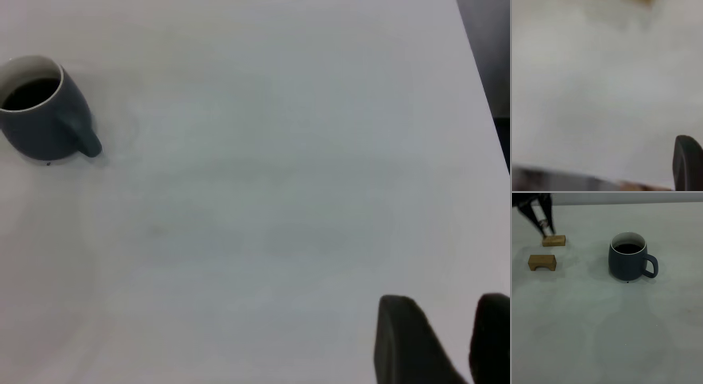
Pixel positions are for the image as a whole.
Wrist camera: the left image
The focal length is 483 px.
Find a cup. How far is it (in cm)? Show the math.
Location: (39, 120)
Edges: (36, 57), (54, 160)
Apparent span = √((54 - 36)² + (160 - 57)²) = 105 px
Actual span ≈ 11.2 cm
Distance = focal length · actual span / apparent span = 483 · 11.2 / 105 = 51.5 cm
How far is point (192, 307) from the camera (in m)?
0.475
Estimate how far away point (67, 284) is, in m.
0.485
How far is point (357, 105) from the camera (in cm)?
60.4
